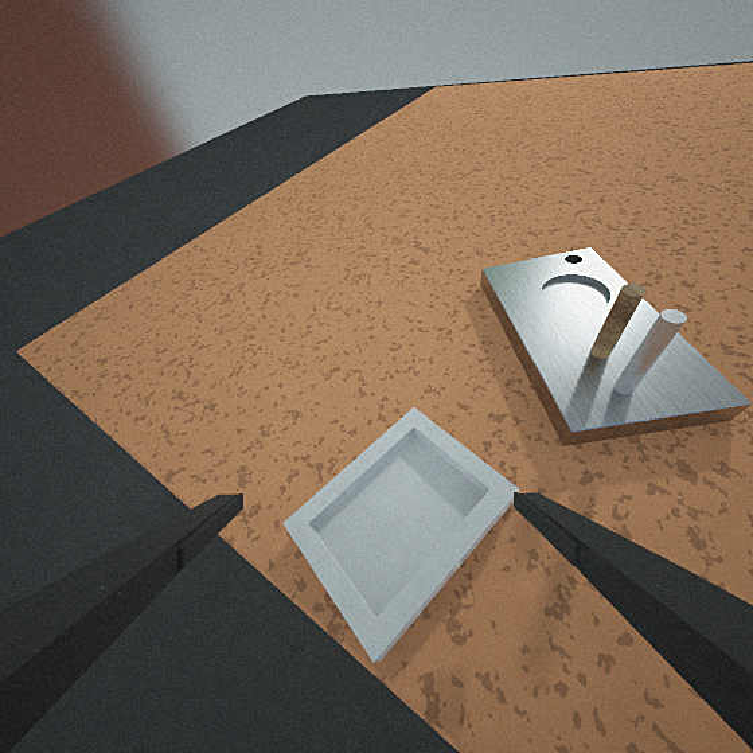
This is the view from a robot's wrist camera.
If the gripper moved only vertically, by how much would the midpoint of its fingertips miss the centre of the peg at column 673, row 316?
5.5 inches.

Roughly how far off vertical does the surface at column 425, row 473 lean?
90°.

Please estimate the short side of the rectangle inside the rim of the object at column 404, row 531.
1.9 inches.

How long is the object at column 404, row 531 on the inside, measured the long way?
2.8 inches.

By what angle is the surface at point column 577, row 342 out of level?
0°.

